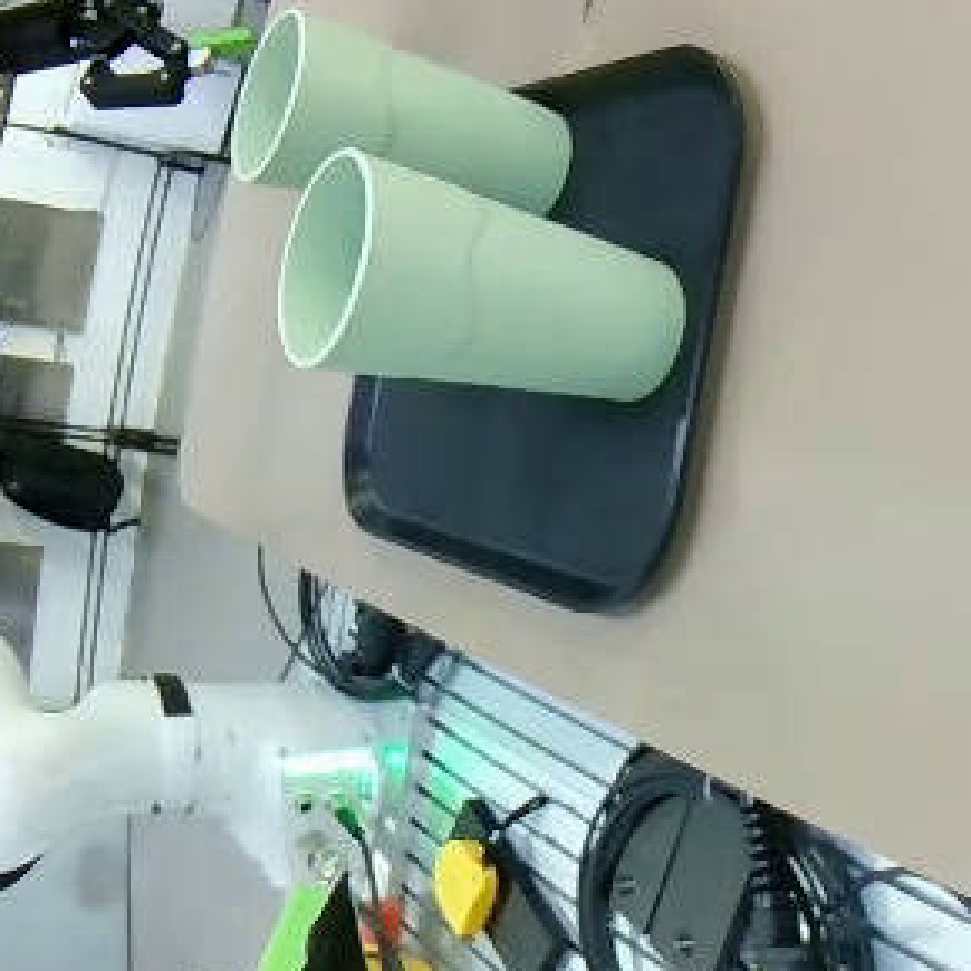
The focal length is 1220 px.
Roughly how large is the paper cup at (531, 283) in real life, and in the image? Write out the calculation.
True size: about 17.1 cm
Opposite edges: (285, 254), (681, 301)
Apparent size = sqrt((681 - 285)^2 + (301 - 254)^2) = 399 px
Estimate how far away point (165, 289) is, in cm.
405.6
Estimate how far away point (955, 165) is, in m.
0.418
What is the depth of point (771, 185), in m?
0.492
